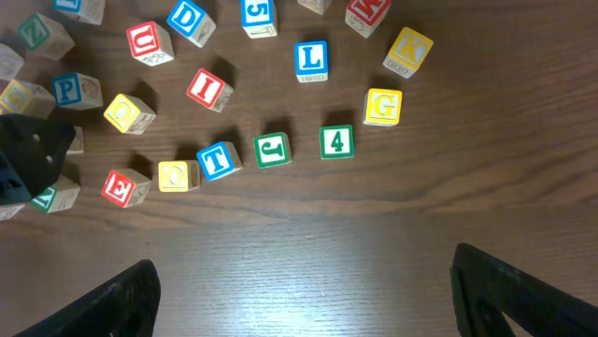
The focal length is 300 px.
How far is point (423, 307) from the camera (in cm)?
31.0
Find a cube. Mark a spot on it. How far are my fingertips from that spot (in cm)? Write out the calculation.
Where the fingertips would meet: pixel (295, 278), depth ≈ 9.5 cm
Cube: pixel (42, 33), depth ≈ 30.7 cm
Forward = object depth - fingertip depth = 30.7 - 9.5 = 21.2 cm
Right of the fingertips ≈ -25.9 cm
Down from the fingertips ≈ -17.1 cm
Distance = sqrt(forward^2 + right^2 + down^2) = sqrt(21.2^2 + (-25.9)^2 + (-17.1)^2) = 37.6 cm
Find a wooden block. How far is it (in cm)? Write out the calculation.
Pixel: (125, 190)
Edges: (108, 178), (144, 198)
Apparent span = sqrt((144 - 108)^2 + (198 - 178)^2) = 41 px
Real span ≈ 4.2 cm
Distance from the camera = focal length * real span / apparent span = 300 * 4.2 / 41 = 30.7 cm
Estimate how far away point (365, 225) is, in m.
0.313
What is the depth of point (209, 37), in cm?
32.1
